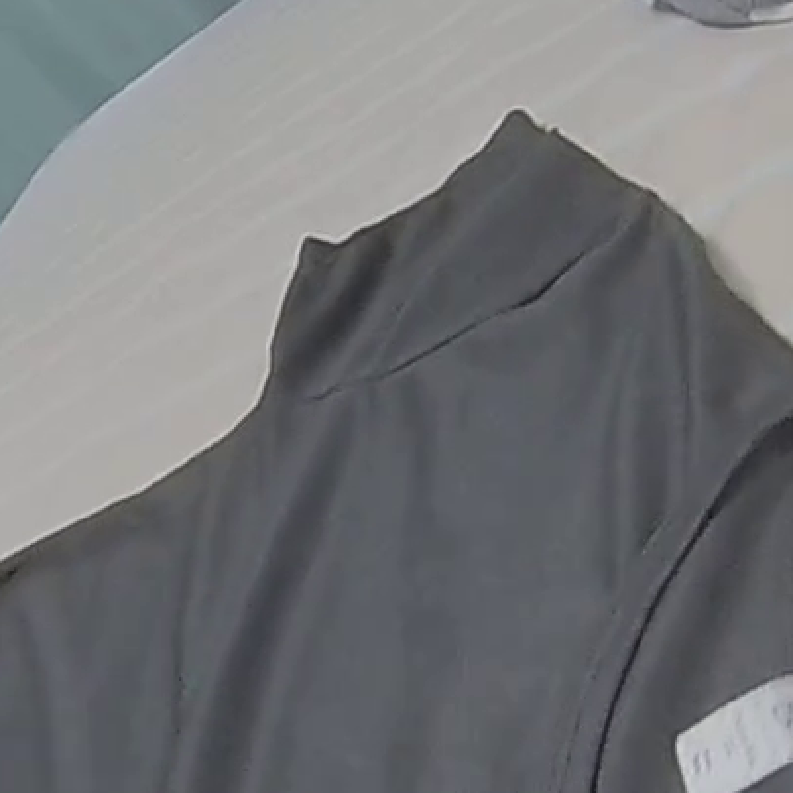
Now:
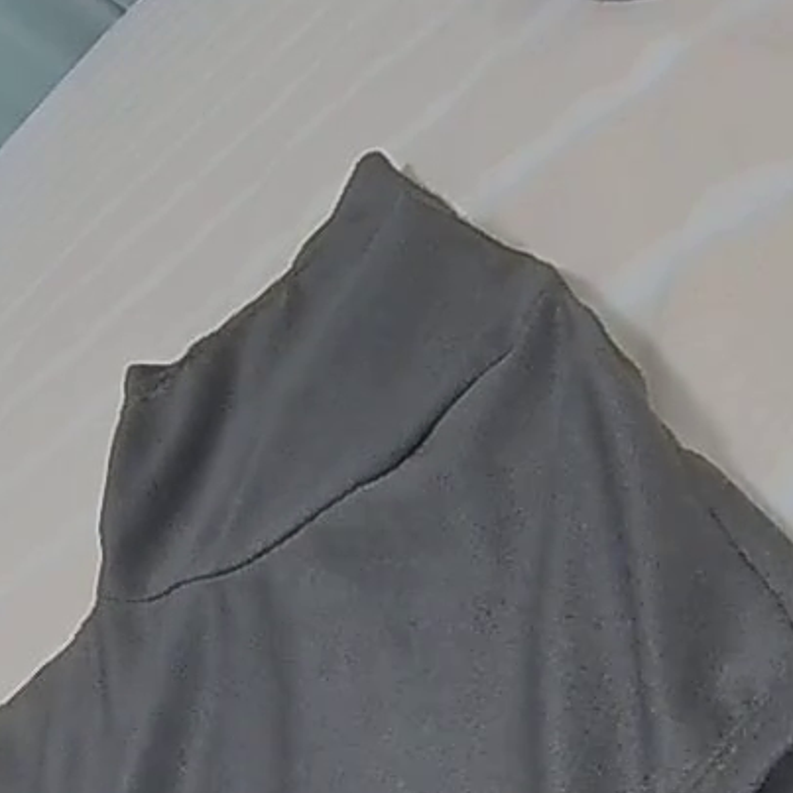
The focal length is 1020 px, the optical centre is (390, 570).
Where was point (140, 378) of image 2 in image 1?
[313, 250]
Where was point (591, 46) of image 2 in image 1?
[694, 55]
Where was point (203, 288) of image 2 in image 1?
[358, 195]
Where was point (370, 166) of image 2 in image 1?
[516, 120]
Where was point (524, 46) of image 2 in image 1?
[643, 50]
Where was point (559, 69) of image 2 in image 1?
[668, 69]
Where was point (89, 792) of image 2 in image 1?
[244, 524]
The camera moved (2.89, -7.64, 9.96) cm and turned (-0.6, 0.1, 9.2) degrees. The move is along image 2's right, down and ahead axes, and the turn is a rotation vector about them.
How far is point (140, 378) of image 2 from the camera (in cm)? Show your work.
Match in image 1: (313, 250)
Lens distortion: too large to triangulate
Depth: about 35.4 cm
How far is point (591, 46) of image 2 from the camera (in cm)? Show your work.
Match in image 1: (694, 55)
Lens distortion: too large to triangulate
Depth: about 30.0 cm
